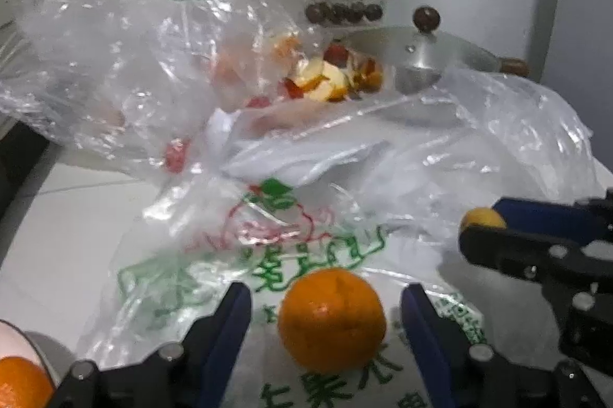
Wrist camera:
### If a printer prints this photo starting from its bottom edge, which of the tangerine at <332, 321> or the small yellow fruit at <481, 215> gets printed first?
the tangerine

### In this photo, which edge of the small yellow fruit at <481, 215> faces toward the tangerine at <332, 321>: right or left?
left

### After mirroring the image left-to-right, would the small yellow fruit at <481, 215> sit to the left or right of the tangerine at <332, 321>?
left

